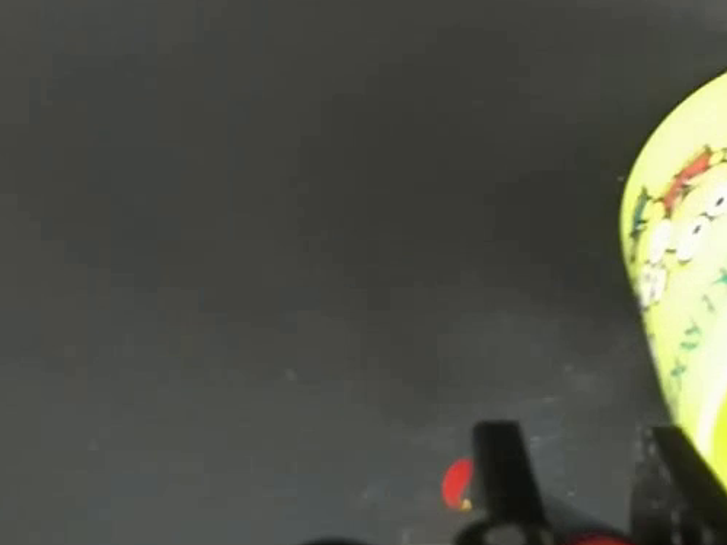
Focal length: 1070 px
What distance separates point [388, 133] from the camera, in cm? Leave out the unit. 28.0
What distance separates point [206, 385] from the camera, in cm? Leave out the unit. 32.5
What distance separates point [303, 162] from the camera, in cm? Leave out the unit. 28.6
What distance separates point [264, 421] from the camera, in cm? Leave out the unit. 33.2
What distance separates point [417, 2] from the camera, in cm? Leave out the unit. 26.3
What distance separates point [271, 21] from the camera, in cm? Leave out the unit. 26.7
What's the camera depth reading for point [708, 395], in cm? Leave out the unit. 20.1
